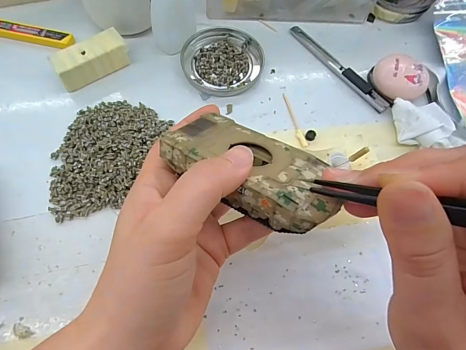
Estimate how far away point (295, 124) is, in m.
0.276
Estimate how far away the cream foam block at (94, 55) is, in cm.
27.9
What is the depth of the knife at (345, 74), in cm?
30.1
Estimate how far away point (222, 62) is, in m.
0.295
